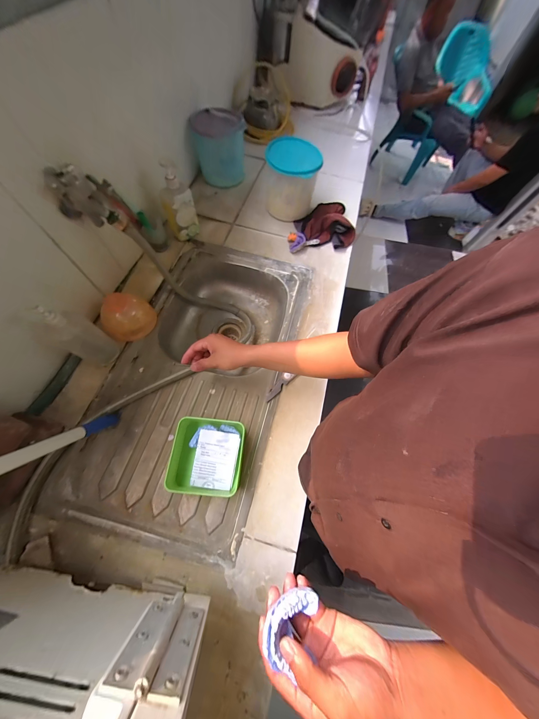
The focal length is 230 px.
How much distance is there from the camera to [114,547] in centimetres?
40.7

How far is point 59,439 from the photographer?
36.9 centimetres

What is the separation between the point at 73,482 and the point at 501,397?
2.158 feet

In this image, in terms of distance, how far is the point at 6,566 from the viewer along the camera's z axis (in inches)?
13.96

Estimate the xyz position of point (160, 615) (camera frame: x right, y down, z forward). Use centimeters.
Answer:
(-12.4, 29.1, 25.9)

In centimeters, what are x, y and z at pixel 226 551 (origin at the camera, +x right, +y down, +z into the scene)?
(-7.9, 35.3, 41.8)

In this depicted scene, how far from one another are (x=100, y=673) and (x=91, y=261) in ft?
2.135

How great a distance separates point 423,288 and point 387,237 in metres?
2.157

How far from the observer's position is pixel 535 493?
0.145 meters

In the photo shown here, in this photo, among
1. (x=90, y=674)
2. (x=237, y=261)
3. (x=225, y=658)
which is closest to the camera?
(x=90, y=674)

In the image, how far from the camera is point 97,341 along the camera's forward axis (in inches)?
19.52

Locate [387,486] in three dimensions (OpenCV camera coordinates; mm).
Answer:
(127, 137, 245)

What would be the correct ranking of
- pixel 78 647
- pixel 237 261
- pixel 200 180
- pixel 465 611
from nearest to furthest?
pixel 465 611 < pixel 78 647 < pixel 237 261 < pixel 200 180

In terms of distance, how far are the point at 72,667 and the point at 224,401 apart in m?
0.383

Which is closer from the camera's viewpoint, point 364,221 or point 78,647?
point 78,647

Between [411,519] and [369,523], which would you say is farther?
[369,523]

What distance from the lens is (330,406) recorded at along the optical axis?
506 millimetres

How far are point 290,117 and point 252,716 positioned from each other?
5.837 ft

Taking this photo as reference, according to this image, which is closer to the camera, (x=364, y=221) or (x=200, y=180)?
(x=200, y=180)

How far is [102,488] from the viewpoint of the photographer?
44.9 centimetres

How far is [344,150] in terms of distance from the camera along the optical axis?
1136 millimetres

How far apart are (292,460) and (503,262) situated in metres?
0.436

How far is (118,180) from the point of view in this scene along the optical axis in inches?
22.89
